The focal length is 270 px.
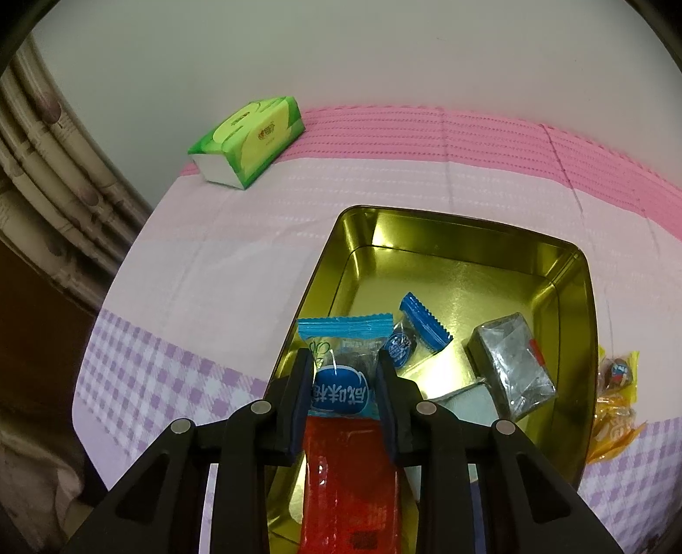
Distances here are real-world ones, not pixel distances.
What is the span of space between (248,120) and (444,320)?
30.6 centimetres

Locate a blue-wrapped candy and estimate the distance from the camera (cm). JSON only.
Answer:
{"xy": [340, 386], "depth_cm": 10.3}

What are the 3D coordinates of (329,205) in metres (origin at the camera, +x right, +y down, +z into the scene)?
(-0.011, -0.069, 0.252)

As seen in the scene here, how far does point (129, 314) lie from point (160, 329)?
3.00 inches

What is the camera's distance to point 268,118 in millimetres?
281

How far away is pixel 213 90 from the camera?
36.9 cm

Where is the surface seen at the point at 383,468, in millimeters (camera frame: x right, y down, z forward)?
(22, 96, 108)

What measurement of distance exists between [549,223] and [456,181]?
10.3cm

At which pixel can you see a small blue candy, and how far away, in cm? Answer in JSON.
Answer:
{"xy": [416, 329], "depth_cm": 16.1}

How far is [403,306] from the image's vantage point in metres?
0.167

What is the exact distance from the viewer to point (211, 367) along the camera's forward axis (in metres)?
0.190

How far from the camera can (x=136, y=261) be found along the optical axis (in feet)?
0.957

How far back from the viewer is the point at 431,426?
66 millimetres

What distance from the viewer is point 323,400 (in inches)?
4.03

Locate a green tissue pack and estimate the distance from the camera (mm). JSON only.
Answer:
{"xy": [249, 140], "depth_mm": 273}

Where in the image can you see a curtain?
(48,179)

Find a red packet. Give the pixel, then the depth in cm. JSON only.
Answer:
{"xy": [349, 484], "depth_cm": 10.6}

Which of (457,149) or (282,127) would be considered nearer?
(457,149)

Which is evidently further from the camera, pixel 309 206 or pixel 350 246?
pixel 309 206

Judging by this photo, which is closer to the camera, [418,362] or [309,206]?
[418,362]

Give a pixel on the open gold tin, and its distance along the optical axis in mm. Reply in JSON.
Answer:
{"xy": [449, 236], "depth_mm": 173}

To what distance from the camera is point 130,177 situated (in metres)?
0.649

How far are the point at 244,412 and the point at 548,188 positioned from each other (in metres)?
0.320
